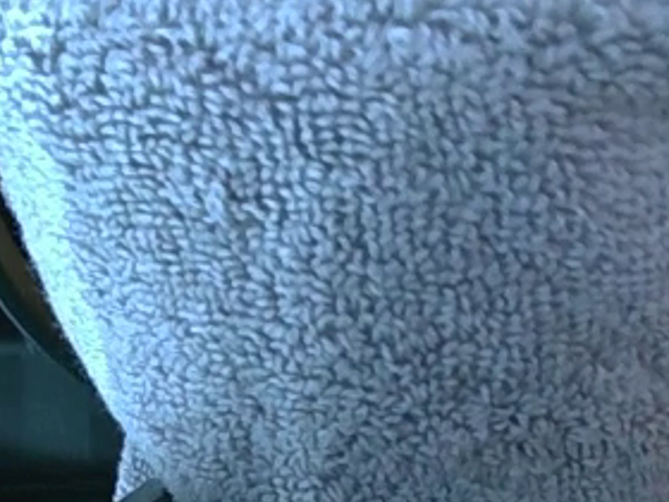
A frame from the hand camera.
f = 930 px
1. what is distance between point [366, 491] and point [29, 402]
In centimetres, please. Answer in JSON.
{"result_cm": 9.4}
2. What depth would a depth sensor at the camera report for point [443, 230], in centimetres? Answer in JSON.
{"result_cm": 8.7}
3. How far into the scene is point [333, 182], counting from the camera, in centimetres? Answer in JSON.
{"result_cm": 8.6}
